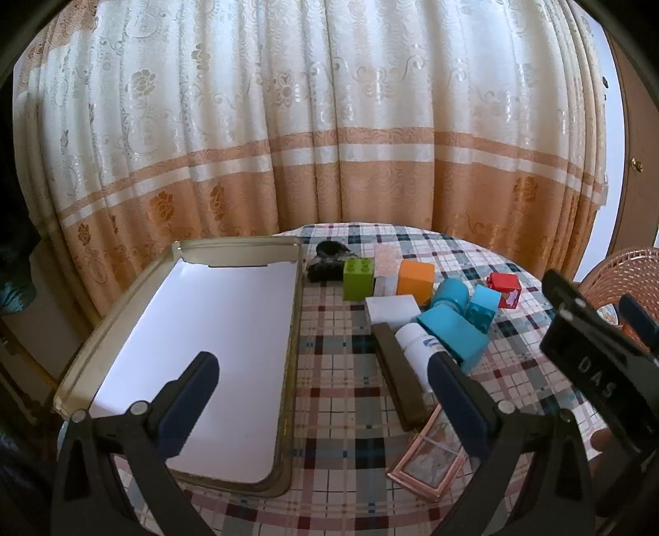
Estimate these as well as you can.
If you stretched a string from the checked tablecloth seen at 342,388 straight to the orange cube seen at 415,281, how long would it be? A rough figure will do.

13 centimetres

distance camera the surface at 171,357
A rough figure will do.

21 centimetres

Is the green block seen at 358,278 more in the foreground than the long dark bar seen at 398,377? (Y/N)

N

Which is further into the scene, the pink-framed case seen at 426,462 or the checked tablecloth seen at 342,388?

the checked tablecloth

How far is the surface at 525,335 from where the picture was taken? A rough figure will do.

20 centimetres

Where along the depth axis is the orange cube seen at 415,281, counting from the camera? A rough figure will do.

25 centimetres

